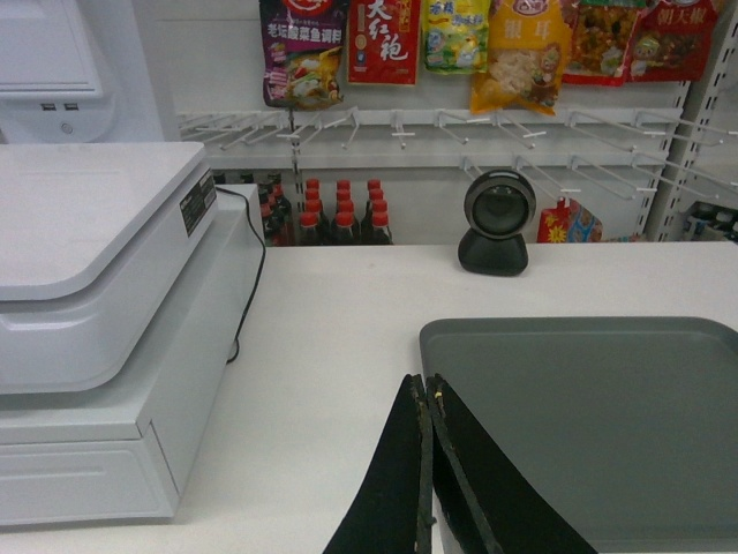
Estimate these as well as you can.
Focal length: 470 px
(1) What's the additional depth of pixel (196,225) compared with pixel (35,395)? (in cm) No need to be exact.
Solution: 14
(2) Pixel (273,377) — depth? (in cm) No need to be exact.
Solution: 46
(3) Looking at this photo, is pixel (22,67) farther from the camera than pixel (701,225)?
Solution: no
